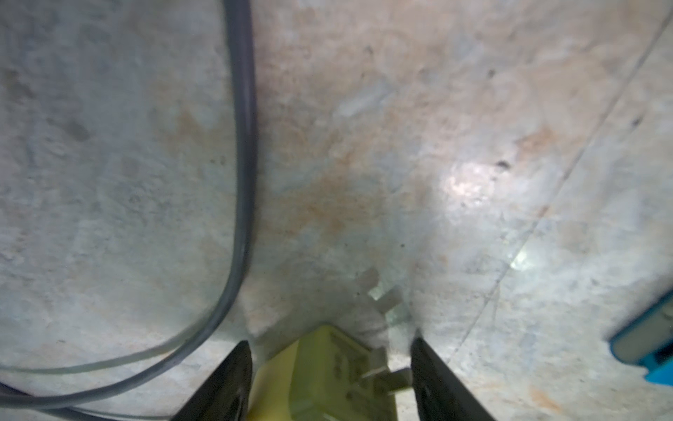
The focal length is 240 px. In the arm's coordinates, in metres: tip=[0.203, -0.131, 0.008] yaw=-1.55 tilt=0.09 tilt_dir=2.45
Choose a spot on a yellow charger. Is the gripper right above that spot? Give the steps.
Yellow charger: pixel (328, 375)
Where the gripper would land: (332, 345)
Gap right in the picture ≈ 0.000 m
Gap up in the picture ≈ 0.014 m (measured in the arm's xy plane; from this camera angle, the point appears below the landing spot)
Picture right, in the arm's axes = (cos(yaw), sin(yaw)) = (cos(-1.55), sin(-1.55)) = (0.021, -1.000)
Picture up, in the arm's axes = (-sin(yaw), cos(yaw)) = (1.000, 0.021)
Move = gap right × picture right + gap up × picture up = 0.000 × (0.021, -1.000) + 0.014 × (1.000, 0.021) = (0.014, 0.000) m
Goal = tip + move = (0.203, -0.131) + (0.014, 0.000) = (0.217, -0.131) m
Distance to move = √(0.014² + 0.000²) = 0.014 m
Lined up (within 0.02 m)? 0.014 < 0.02, so yes
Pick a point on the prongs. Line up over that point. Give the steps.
Prongs: pixel (390, 382)
Where the gripper would land: (332, 345)
Gap right in the picture ≈ 0.023 m
Gap up in the picture ≈ -0.005 m
Picture right, in the arm's axes = (cos(yaw), sin(yaw)) = (cos(-1.55), sin(-1.55)) = (0.021, -1.000)
Picture up, in the arm's axes = (-sin(yaw), cos(yaw)) = (1.000, 0.021)
Move = gap right × picture right + gap up × picture up = 0.023 × (0.021, -1.000) + (-0.005) × (1.000, 0.021) = (-0.005, -0.023) m
Goal = tip + move = (0.203, -0.131) + (-0.005, -0.023) = (0.198, -0.154) m
Distance to move = √((-0.005)² + (-0.023)²) = 0.024 m
Lined up to begin with (within 0.02 m)? 0.024 ≥ 0.02, so no
